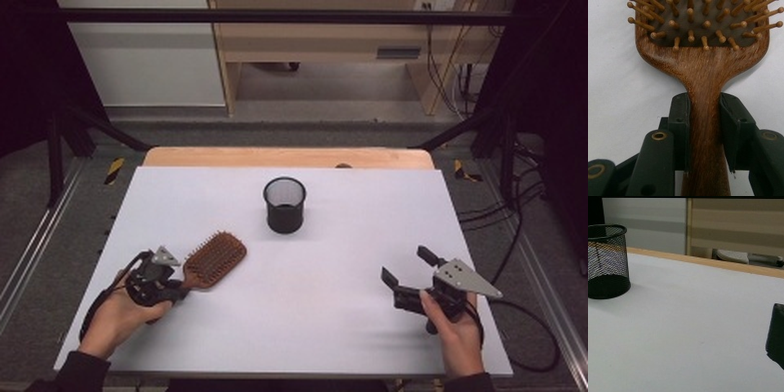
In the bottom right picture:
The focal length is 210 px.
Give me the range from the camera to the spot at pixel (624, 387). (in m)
0.186 m
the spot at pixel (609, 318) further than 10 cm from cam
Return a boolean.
true
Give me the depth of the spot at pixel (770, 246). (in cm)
140.1 cm
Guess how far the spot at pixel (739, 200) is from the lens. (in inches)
52.6 in
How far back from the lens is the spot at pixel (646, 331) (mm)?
257 mm
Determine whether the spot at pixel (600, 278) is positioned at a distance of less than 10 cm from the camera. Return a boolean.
false
